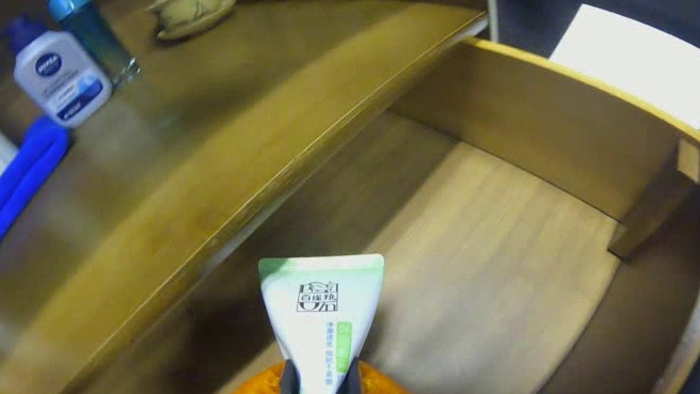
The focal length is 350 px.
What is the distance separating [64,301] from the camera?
0.363 feet

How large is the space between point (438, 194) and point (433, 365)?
0.128 m

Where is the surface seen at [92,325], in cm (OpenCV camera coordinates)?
(-10.1, 5.5, 10.1)

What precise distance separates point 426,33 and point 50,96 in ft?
0.940

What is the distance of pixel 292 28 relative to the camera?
0.747ft

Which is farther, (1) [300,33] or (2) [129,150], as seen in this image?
(1) [300,33]

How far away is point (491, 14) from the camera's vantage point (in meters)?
0.186

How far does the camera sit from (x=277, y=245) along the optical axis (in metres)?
0.231

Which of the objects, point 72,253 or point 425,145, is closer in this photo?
point 72,253

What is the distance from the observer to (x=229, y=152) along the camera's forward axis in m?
0.145

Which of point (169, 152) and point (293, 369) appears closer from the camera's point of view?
point (293, 369)

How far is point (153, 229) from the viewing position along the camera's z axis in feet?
0.411

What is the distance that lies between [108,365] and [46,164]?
0.191m

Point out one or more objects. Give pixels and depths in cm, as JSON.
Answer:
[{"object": "blue-capped bottle", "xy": [92, 32], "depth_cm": 21.0}, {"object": "white-and-blue bottle", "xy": [60, 74], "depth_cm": 19.3}]

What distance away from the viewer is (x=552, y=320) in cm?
17.1

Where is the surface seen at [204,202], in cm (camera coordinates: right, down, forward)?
(-5.7, 0.2, 12.8)

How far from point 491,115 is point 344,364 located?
0.199 meters

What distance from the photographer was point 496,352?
0.168 meters
